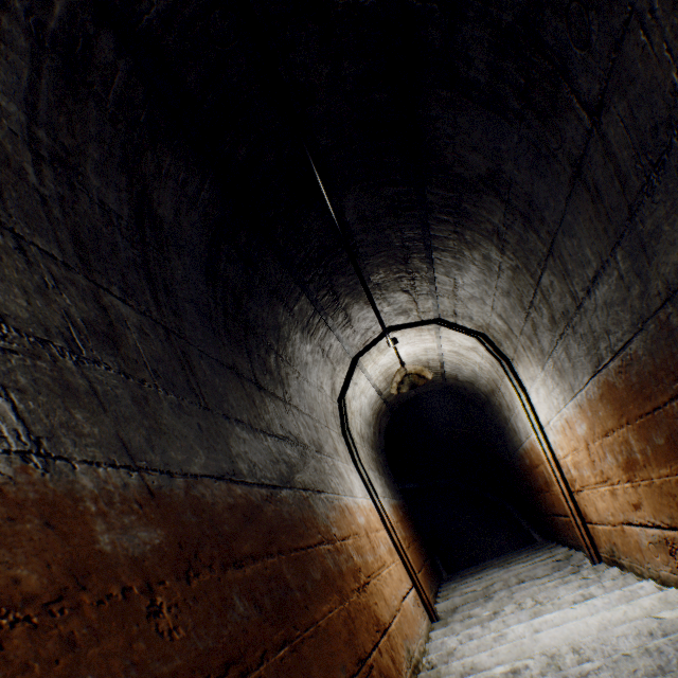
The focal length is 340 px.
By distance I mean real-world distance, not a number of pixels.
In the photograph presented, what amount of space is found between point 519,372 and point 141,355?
2.89 metres

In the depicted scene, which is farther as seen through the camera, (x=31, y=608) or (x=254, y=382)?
(x=254, y=382)

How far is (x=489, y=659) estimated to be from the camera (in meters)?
2.15

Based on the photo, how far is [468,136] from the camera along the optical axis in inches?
59.9

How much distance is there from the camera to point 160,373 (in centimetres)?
117

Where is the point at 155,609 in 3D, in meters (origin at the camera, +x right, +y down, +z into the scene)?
(-0.42, 0.62, 0.78)

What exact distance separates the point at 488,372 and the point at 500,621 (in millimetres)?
2167

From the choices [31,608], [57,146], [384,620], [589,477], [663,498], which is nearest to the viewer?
[31,608]

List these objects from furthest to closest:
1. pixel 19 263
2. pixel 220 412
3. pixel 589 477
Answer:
pixel 589 477 > pixel 220 412 > pixel 19 263

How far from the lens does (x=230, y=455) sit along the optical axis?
135 centimetres

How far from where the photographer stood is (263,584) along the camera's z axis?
1.18 m

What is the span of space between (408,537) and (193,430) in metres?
3.91

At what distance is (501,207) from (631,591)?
8.94 feet

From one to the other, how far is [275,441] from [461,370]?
301 cm

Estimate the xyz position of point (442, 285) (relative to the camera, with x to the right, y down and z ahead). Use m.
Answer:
(0.80, -0.41, 2.62)

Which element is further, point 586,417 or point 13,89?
point 586,417

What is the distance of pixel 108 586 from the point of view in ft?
2.33

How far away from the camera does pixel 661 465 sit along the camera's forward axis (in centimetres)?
166

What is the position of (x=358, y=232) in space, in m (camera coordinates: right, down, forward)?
(0.12, -0.66, 2.09)

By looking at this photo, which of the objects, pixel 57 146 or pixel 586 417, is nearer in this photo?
pixel 57 146

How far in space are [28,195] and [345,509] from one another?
235 cm

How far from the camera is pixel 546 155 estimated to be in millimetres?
1376

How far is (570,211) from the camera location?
144cm
